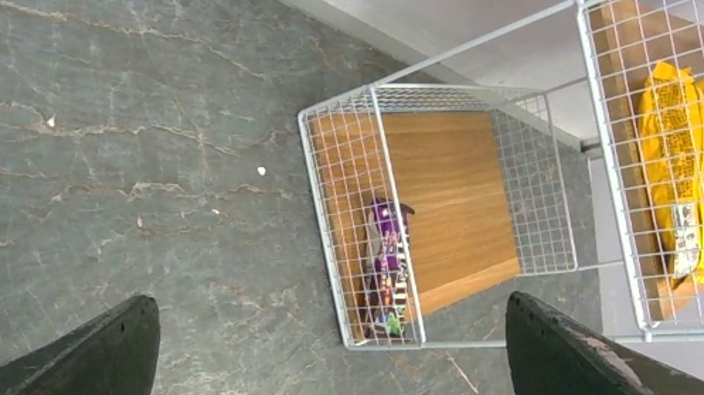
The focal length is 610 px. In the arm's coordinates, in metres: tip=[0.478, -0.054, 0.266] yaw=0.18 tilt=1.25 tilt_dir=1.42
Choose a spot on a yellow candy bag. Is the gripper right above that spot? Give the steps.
Yellow candy bag: pixel (670, 126)
Going straight down, the gripper lands at: (2, 343)
Error right in the picture ≈ 0.249 m
Error up in the picture ≈ 0.115 m
Picture right, in the arm's axes = (cos(yaw), sin(yaw)) = (cos(0.18), sin(0.18)) = (0.984, 0.179)
Picture up, in the arm's axes = (-sin(yaw), cos(yaw)) = (-0.179, 0.984)
Move = error right × picture right + error up × picture up = 0.249 × (0.984, 0.179) + 0.115 × (-0.179, 0.984) = (0.224, 0.158) m
Target = tip + move = (0.478, -0.054) + (0.224, 0.158) = (0.702, 0.104) m
Distance to move = √(0.224² + 0.158²) = 0.274 m
Lined up (within 0.02 m)? 0.274 ≥ 0.02, so no
